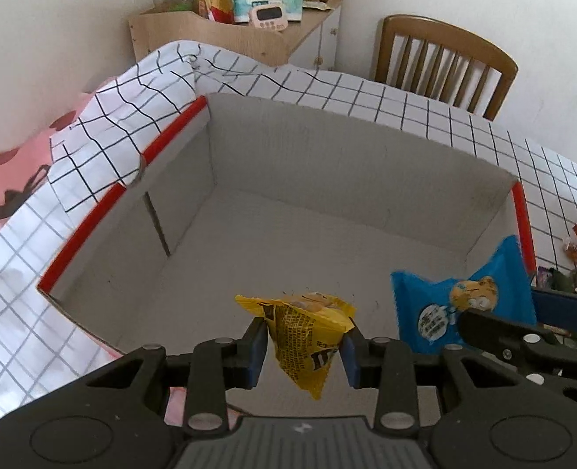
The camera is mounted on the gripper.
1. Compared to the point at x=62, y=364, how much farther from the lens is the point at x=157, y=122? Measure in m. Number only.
0.167
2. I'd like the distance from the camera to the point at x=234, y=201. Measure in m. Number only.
0.324
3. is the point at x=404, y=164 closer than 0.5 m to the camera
yes
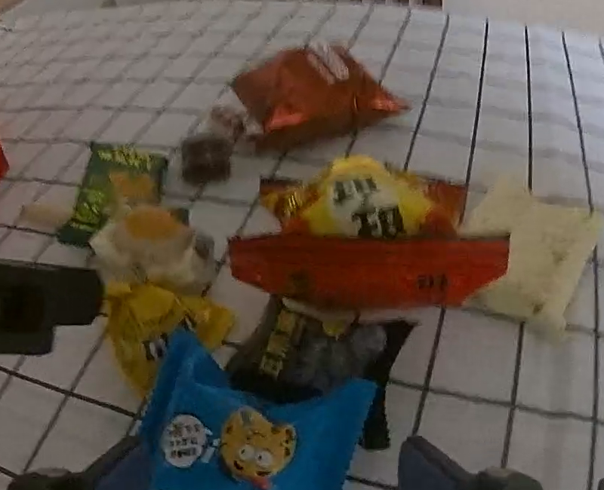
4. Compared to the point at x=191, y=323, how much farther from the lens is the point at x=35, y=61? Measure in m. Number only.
0.301
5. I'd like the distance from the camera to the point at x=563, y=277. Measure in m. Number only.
0.243
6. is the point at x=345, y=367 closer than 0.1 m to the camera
no
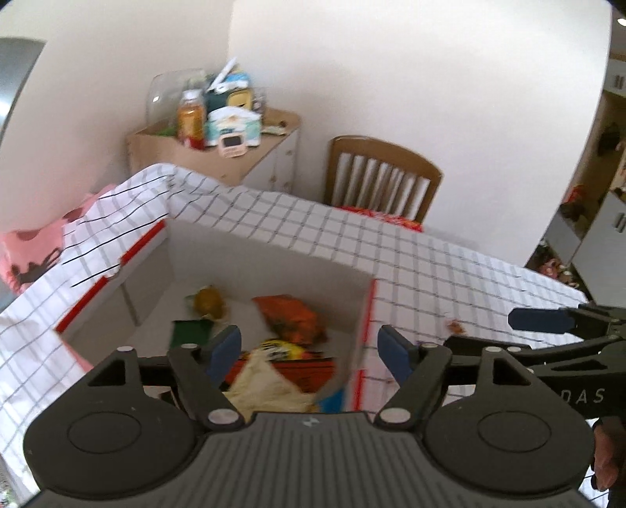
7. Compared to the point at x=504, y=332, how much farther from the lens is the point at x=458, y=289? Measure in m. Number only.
0.070
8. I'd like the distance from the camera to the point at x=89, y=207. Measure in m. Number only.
0.502
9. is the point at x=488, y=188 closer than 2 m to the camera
yes
